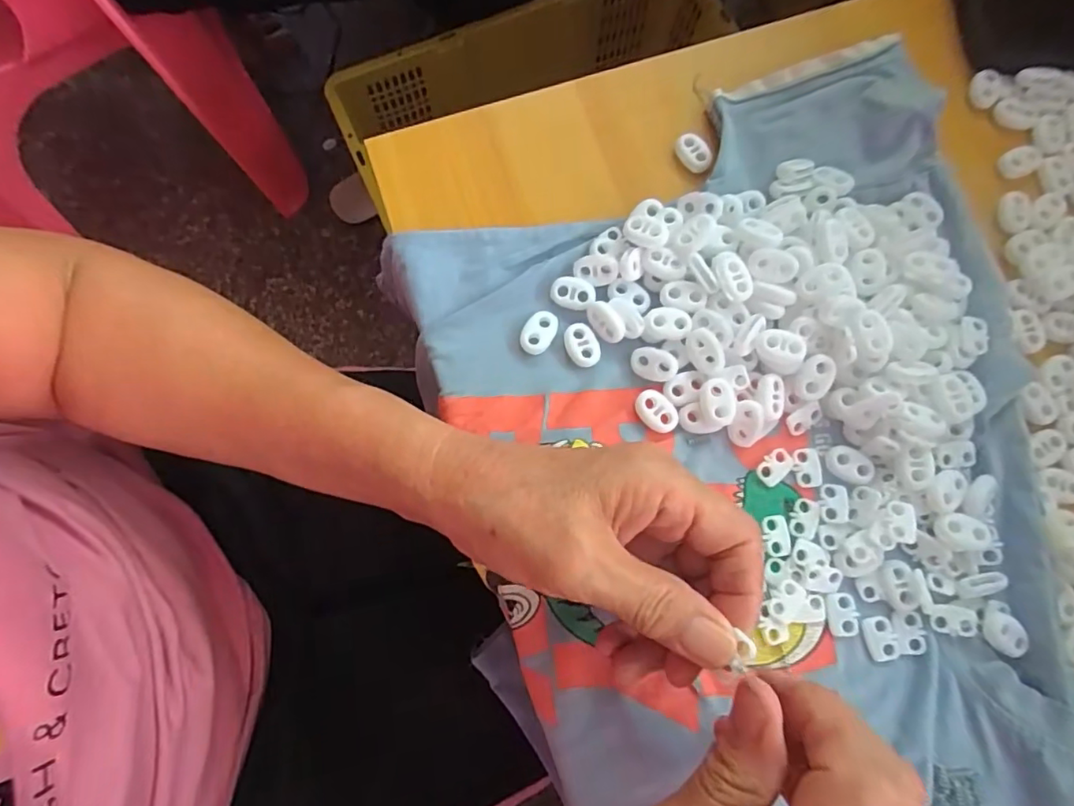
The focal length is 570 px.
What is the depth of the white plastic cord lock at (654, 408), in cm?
27.1
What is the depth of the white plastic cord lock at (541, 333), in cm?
27.9
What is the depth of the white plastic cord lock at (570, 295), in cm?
28.2
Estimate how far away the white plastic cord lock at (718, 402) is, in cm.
26.7
